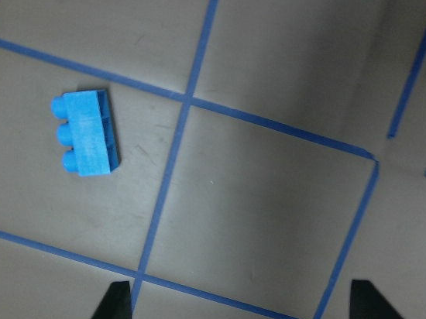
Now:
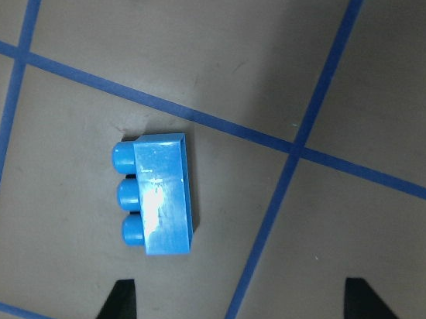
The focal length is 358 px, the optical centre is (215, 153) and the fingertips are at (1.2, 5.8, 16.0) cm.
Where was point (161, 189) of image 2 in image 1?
[86, 128]
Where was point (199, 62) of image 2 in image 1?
[111, 37]
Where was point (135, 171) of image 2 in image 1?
[67, 116]
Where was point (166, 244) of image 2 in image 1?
[92, 167]
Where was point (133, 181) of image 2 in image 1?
[68, 124]
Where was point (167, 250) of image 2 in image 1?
[94, 172]
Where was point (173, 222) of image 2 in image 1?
[96, 151]
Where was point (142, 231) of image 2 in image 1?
[75, 159]
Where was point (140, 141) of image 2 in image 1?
[69, 93]
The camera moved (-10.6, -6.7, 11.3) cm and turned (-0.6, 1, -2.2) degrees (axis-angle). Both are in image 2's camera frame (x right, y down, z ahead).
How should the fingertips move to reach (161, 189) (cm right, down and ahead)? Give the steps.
In image 1: (86, 128)
Lens distortion: small
With the camera's turn undone = (86, 128) rotated by (0.6, -1, 2.2) degrees = (80, 119)
Disparity in x = 80 - 161 = -81 px
Pixels from centre = 80 - 215 = -135 px
Depth = (focal length * move right - pixels from centre * move ahead) / disparity = (358 * (-10.6) - (-135) * 11.3) / (-81) = (-3794.8 - (-1525.5)) / (-81) = -2269.3 / (-81) = 28.0 cm
Right of the camera = (x - centre x) * depth / focal length = (161 - 215) * 28.0 / 358 = -4.2 cm
Down from the camera = (y - centre y) * depth / focal length = (189 - 153) * 28.0 / 358 = 2.8 cm
From the fingertips = (right, down, depth) - fingertips = (-4.2, 2.8, 28.0) - (1.2, 5.8, 16.0) = (-5.4, -3.0, 12.0) cm
Is that point where the fingertips would close? no
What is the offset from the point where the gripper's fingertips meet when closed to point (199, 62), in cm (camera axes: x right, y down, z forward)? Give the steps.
In image 1: (111, 37)
Lens distortion: small
With the camera's turn undone = (111, 37) rotated by (0.6, -1, 2.2) degrees = (108, 28)
Disparity in x = 108 - 199 = -91 px
Pixels from centre = 108 - 215 = -107 px
Depth = (focal length * move right - pixels from centre * move ahead) / disparity = (358 * (-10.6) - (-107) * 11.3) / (-91) = (-3794.8 - (-1209.1)) / (-91) = -2585.7 / (-91) = 28.4 cm
Right of the camera = (x - centre x) * depth / focal length = (199 - 215) * 28.4 / 358 = -1.3 cm
Down from the camera = (y - centre y) * depth / focal length = (62 - 153) * 28.4 / 358 = -7.2 cm
From the fingertips = (right, down, depth) - fingertips = (-1.3, -7.2, 28.4) - (1.2, 5.8, 16.0) = (-2.5, -13.0, 12.4) cm
Is that point where the fingertips would close? no
